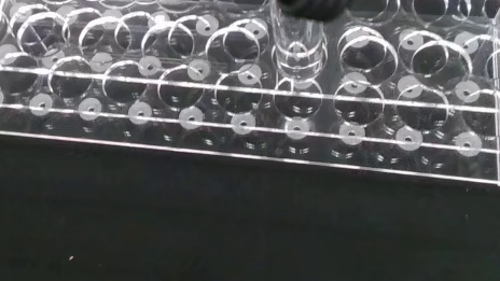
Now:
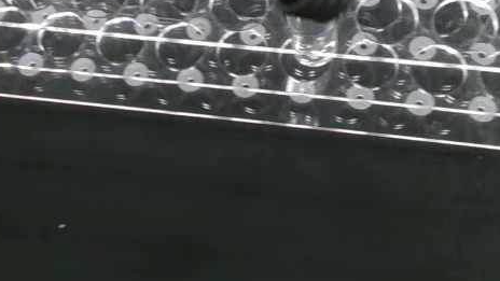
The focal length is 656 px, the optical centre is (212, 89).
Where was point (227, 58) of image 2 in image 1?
[227, 96]
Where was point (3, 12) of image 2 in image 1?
[16, 57]
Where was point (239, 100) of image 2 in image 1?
[238, 137]
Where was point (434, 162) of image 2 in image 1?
[423, 195]
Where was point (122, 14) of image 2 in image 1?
[126, 58]
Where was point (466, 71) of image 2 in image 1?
[448, 110]
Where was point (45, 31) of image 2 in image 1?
[54, 75]
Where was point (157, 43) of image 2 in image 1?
[159, 85]
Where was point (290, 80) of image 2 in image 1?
[284, 118]
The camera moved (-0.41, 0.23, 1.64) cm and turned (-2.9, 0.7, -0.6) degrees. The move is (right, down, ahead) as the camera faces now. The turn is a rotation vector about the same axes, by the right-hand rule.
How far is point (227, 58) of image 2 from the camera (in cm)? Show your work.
Same point in image 1: (227, 96)
Lens distortion: small
Without the rotation = (227, 96) rotated by (2.9, -0.7, 0.6) degrees = (219, 63)
Disparity in x = 219 - 227 = -8 px, too small to triangulate
Depth by eye ≈ 28.3 cm
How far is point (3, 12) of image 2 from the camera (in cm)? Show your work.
Same point in image 1: (16, 57)
Lens distortion: small
Without the rotation = (16, 57) rotated by (2.9, -0.7, 0.6) degrees = (7, 21)
Disparity in y = 21 - 12 = 9 px, too small to triangulate
Depth by eye ≈ 29.6 cm
